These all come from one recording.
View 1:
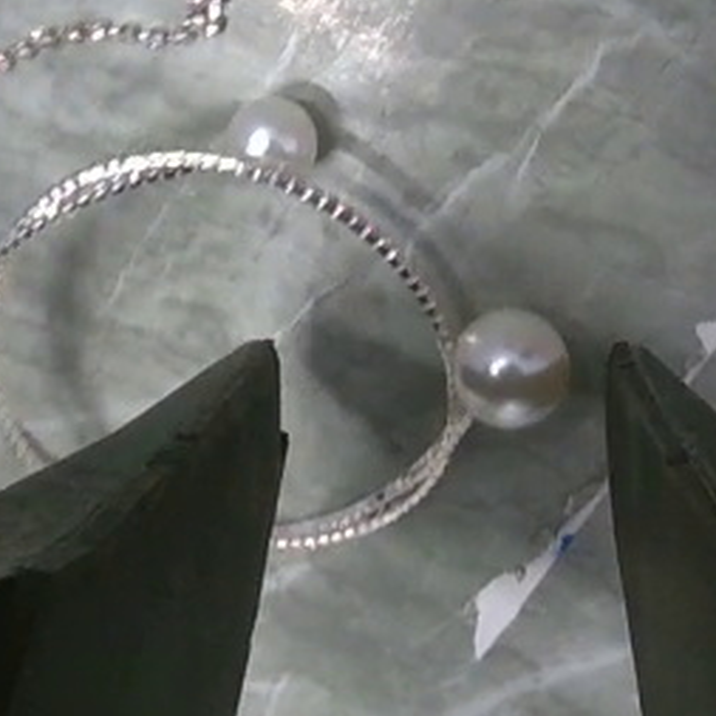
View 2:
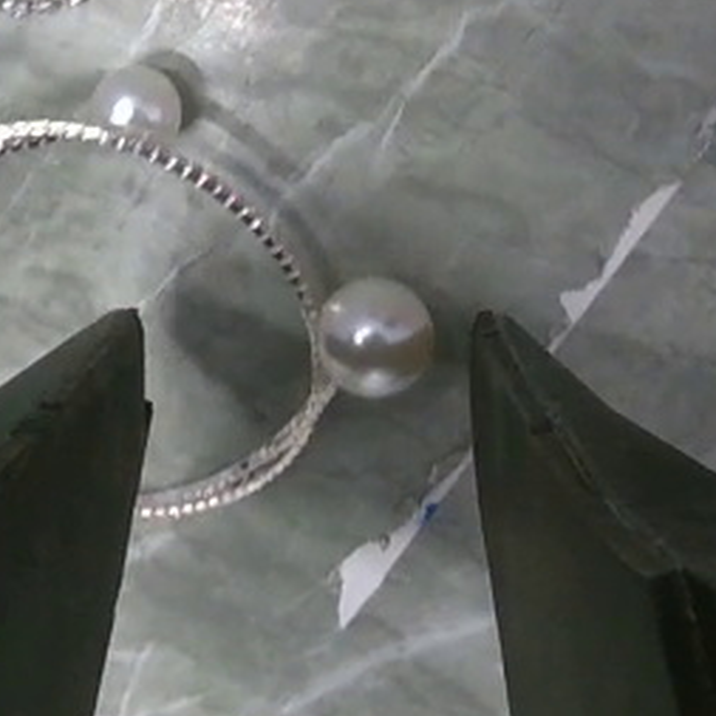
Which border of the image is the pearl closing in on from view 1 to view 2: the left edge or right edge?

Left edge

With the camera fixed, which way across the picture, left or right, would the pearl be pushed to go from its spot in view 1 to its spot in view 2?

Left

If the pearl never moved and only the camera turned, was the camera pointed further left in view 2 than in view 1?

No

